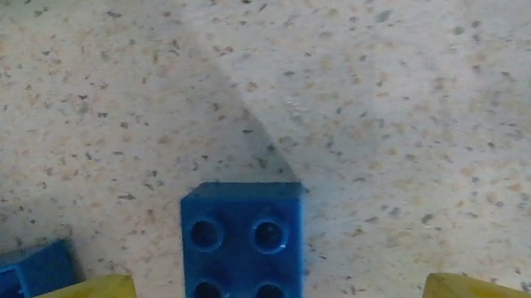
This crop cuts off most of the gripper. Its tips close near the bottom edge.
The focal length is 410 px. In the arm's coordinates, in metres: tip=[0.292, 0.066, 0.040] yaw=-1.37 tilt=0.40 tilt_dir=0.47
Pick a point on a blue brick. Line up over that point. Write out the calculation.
Blue brick: at (16, 275)
Where the gripper would land: (284, 272)
Gap right in the picture ≈ -0.076 m
Gap up in the picture ≈ -0.004 m
Picture right, in the arm's axes = (cos(yaw), sin(yaw)) = (cos(-1.37), sin(-1.37)) = (0.199, -0.980)
Picture up, in the arm's axes = (-sin(yaw), cos(yaw)) = (0.980, 0.199)
Move = gap right * picture right + gap up * picture up = -0.076 * (0.199, -0.980) + (-0.004) * (0.980, 0.199) = (-0.019, 0.074) m
New position = tip + move = (0.292, 0.066) + (-0.019, 0.074) = (0.273, 0.140) m
Length of the move = sqrt((-0.019)^2 + 0.074^2) = 0.076 m
Lined up to begin with (within 0.02 m)? 0.076 >= 0.02, so no
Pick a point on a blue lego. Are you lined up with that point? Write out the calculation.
Blue lego: at (242, 227)
Where the gripper would land: (284, 272)
Gap right in the picture ≈ -0.011 m
Gap up in the picture ≈ 0.012 m
Picture right, in the arm's axes = (cos(yaw), sin(yaw)) = (cos(-1.37), sin(-1.37)) = (0.199, -0.980)
Picture up, in the arm's axes = (-sin(yaw), cos(yaw)) = (0.980, 0.199)
Move = gap right * picture right + gap up * picture up = -0.011 * (0.199, -0.980) + 0.012 * (0.980, 0.199) = (0.010, 0.013) m
New position = tip + move = (0.292, 0.066) + (0.010, 0.013) = (0.302, 0.079) m
Length of the move = sqrt(0.010^2 + 0.013^2) = 0.016 m
Lined up (within 0.02 m)? 0.016 < 0.02, so yes
